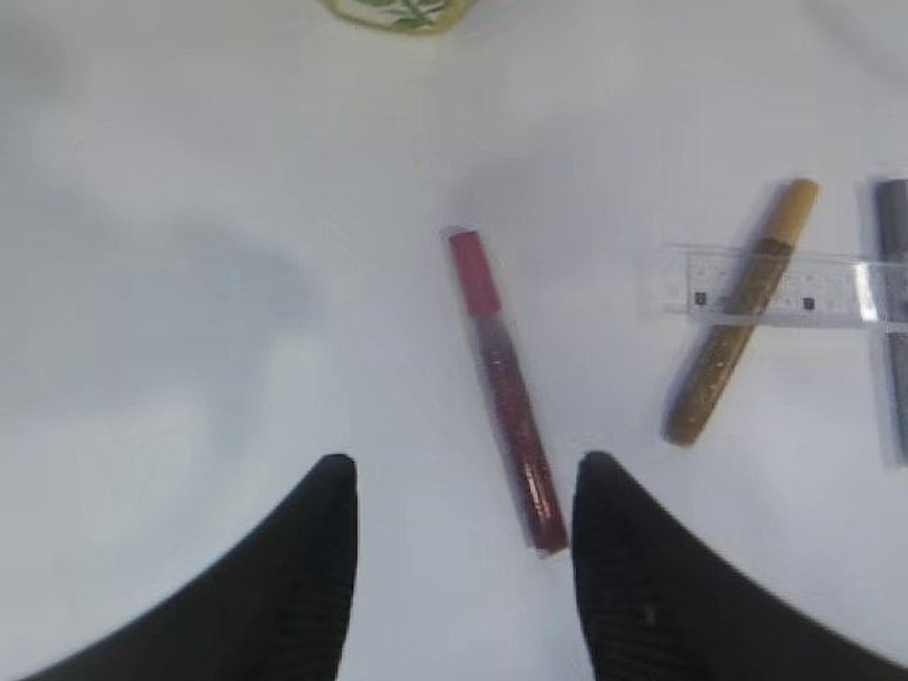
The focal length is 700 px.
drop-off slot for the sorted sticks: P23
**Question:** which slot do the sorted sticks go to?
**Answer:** The sorted sticks go to slot P23.

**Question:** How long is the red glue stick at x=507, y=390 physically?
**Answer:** Around 129 mm.

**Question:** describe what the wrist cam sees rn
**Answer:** Three slim stick-like items lie spread out on a pale surface: a dark red one near the middle, a brown one with a tan end to its right, and a dark grey one at the right edge. A clear plastic strip with small markings is also on the right, and part of something with a green leaf pattern shows at the top. Two dark gripper fingers come in from the bottom.

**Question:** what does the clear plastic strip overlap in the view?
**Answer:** It crosses the brown stick and the dark grey one at the right edge.

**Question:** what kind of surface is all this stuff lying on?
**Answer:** A plain, pale whitish surface with some soft shadows on it.

